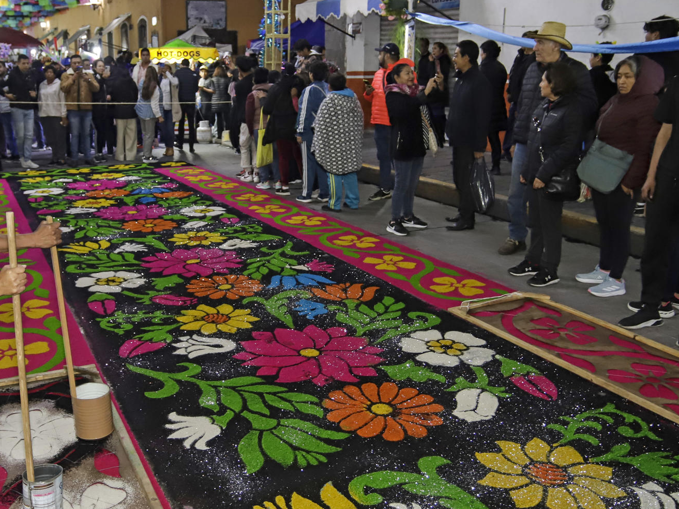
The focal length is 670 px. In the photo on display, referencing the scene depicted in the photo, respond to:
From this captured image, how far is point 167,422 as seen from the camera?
2.97m

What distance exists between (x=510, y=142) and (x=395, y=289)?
13.6 feet

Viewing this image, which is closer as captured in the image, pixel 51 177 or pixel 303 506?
pixel 303 506

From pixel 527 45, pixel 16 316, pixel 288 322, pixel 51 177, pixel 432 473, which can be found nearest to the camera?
pixel 16 316

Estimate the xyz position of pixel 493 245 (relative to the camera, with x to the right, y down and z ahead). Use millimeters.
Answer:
(1347, -79, 6101)

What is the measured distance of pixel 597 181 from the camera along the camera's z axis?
15.0 ft

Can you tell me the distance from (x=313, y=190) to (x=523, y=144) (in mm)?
3110

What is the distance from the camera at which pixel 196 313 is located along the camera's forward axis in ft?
13.9

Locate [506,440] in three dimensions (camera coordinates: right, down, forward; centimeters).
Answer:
(71, 80, 294)

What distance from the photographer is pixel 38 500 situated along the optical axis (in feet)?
7.21

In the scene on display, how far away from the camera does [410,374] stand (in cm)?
352

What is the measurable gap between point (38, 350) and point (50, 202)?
13.7ft

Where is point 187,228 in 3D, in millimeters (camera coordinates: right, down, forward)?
(-1456, -249, 6359)

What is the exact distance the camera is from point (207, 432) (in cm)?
290

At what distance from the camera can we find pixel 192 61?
1568cm

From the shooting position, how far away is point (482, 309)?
175 inches

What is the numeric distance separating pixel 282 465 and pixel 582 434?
132 centimetres

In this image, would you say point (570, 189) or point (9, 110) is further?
point (9, 110)

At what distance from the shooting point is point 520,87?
737 centimetres

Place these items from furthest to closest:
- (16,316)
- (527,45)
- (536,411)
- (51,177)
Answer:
(51,177) > (527,45) > (536,411) > (16,316)

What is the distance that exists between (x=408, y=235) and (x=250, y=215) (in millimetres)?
1681

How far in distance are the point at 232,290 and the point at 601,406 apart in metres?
2.50

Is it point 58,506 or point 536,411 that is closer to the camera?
point 58,506
